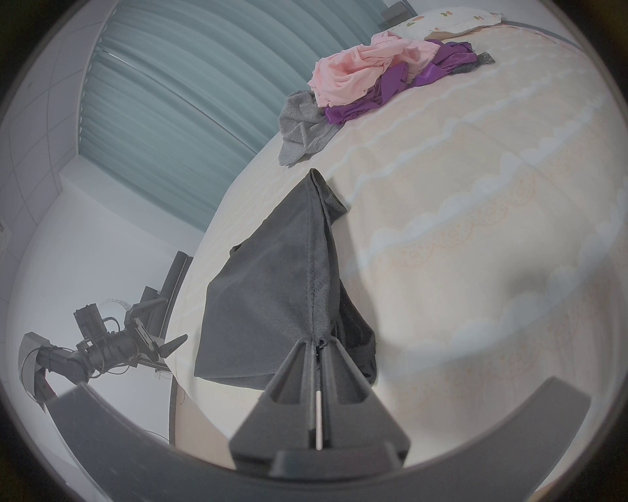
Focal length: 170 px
Relative to the camera, the spot at (x=193, y=151) is deeper than the spot at (x=368, y=117) by 116 centimetres.
Relative to the camera, the spot at (x=285, y=188) is deeper than the spot at (x=445, y=200) by 21 centimetres.
Relative to the camera, the spot at (x=165, y=261) is deeper than the spot at (x=352, y=275) by 183 centimetres.
